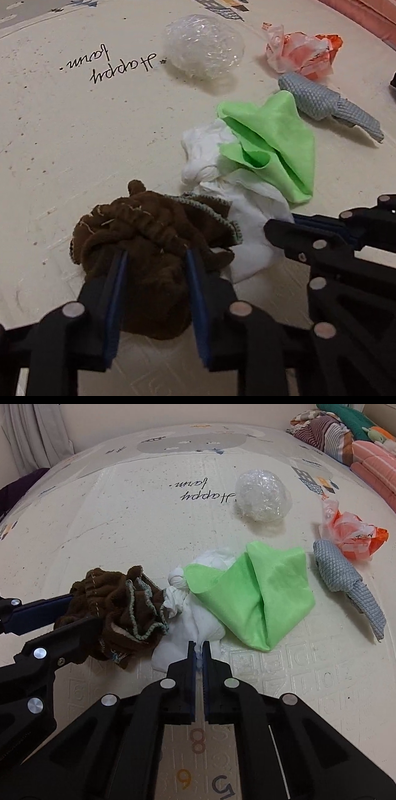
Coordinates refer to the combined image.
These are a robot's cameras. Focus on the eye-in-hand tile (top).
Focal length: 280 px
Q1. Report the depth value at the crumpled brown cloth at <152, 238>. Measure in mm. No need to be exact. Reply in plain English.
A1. 116mm.

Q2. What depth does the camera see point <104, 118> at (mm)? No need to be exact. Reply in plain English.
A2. Around 226mm.

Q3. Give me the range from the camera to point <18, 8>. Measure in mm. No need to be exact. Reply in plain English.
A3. Roughly 371mm from the viewpoint.

